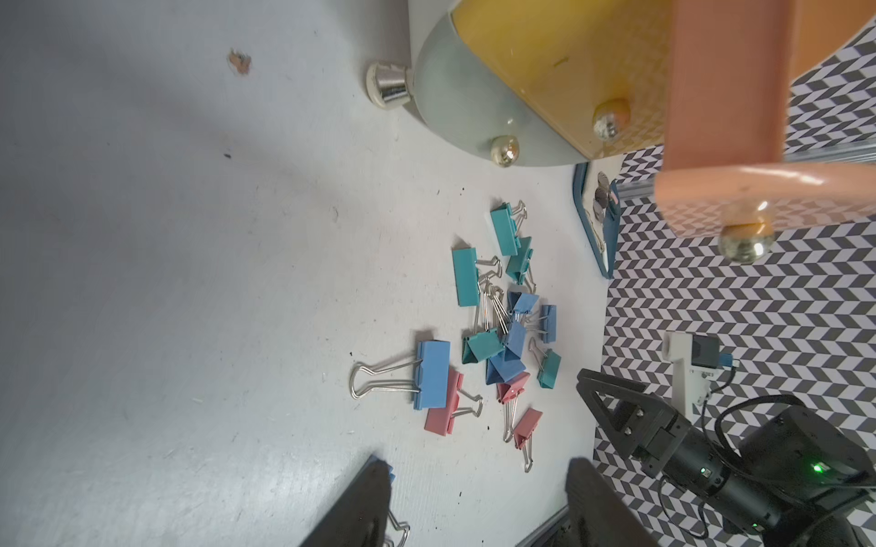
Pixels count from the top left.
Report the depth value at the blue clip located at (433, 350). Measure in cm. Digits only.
24.9
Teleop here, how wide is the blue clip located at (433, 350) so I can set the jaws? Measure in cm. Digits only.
2.8
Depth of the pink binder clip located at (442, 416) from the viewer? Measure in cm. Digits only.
26.1
